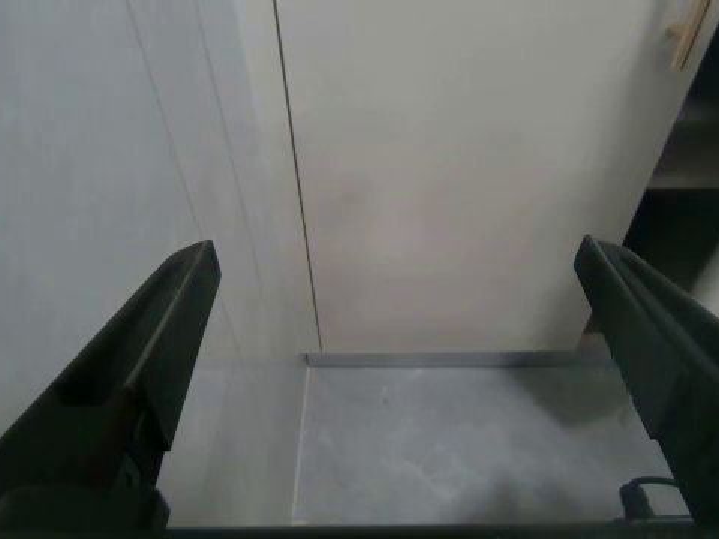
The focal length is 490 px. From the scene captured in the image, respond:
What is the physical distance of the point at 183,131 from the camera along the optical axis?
0.983 feet

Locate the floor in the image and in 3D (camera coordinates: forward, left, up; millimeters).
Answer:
[456,449], at (759, -152, -282)

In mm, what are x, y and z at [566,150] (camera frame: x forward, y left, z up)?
(509, -217, 125)

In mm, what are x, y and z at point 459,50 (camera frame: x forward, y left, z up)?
(444, -91, 199)

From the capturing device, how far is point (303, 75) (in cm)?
47.4

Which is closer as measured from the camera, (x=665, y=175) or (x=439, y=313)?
(x=665, y=175)

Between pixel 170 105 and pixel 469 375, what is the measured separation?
2.252 ft

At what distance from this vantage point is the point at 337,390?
829mm

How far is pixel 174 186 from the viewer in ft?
0.942

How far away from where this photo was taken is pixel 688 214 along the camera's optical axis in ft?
1.866

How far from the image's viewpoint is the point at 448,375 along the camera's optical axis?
2.743 ft

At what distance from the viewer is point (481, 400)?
31.94 inches

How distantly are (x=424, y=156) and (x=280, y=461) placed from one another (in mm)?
412

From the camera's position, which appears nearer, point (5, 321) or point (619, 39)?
point (5, 321)

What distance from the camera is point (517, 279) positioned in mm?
651

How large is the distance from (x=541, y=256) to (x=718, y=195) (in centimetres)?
20.3

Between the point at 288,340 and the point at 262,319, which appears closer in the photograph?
the point at 262,319

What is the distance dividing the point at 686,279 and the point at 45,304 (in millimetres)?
725
